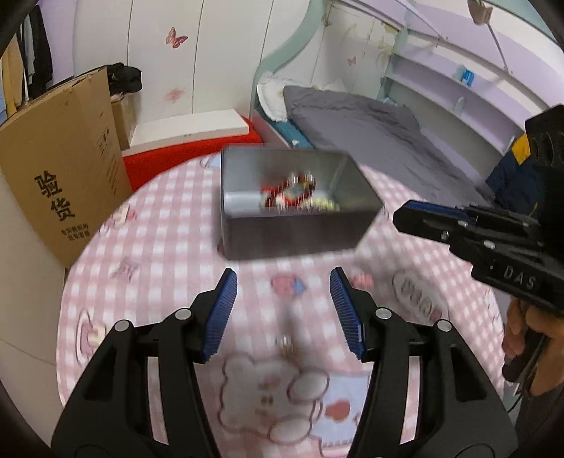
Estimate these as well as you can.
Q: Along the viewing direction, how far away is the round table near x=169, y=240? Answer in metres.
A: 0.196 metres
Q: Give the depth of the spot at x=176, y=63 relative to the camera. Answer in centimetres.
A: 86.4 centimetres
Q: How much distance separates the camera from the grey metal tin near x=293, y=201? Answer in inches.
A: 9.7 inches
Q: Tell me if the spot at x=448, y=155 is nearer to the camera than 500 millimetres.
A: No
